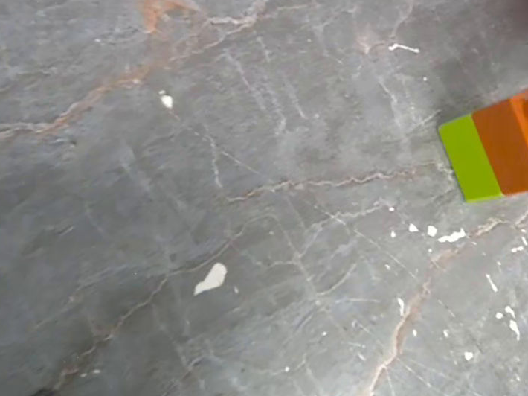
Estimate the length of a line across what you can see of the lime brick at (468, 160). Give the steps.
True size ≈ 3.2 cm
Edges: (453, 120), (484, 199)
Size in pixels = sqrt((484 - 453)^2 + (199 - 120)^2) = 85 px
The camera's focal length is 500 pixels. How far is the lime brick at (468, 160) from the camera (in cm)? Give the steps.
Distance = focal length * true size / size in pixels = 500 * 3.2 / 85 = 18.8 cm
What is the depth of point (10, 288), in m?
0.13
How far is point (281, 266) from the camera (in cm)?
16.5
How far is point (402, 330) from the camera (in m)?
0.18
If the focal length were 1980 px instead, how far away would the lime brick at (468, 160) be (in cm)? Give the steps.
Distance = focal length * true size / size in pixels = 1980 * 3.2 / 85 = 74.5 cm
